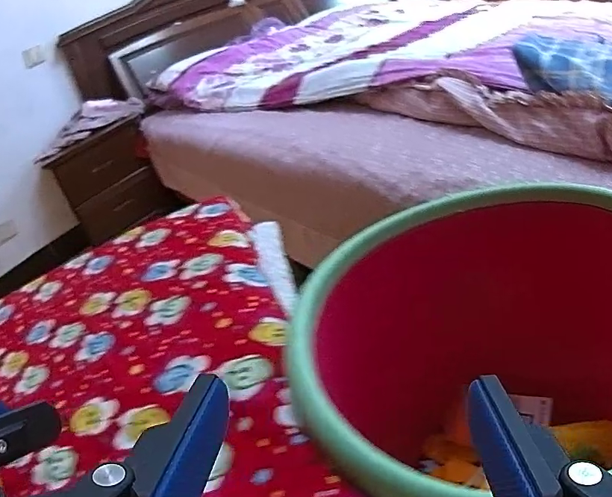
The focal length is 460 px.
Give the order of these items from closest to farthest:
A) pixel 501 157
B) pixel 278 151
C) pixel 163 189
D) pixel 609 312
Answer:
pixel 609 312 < pixel 501 157 < pixel 278 151 < pixel 163 189

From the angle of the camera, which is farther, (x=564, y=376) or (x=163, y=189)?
(x=163, y=189)

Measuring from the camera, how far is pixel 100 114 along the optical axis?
1.78m

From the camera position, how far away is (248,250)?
1.367 ft

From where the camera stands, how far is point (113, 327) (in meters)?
0.37

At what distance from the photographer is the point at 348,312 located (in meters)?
0.30

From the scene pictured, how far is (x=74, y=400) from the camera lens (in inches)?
11.85

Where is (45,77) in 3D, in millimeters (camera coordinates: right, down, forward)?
(-1220, -787, 1785)

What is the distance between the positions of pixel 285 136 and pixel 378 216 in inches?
15.16

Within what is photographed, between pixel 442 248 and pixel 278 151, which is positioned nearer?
pixel 442 248

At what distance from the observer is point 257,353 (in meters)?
0.28

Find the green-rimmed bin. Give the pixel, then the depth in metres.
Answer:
[512,350], 0.379 metres

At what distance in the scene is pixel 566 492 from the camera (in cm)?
6.4

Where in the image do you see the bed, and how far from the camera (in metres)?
[437, 126], 0.792 metres

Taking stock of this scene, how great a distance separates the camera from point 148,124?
179.4cm

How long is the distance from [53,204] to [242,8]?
4.399 ft

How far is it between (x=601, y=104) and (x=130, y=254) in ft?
1.93

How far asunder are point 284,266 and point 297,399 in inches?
10.61

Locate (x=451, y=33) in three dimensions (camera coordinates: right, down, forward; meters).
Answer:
(0.465, -0.713, 1.352)
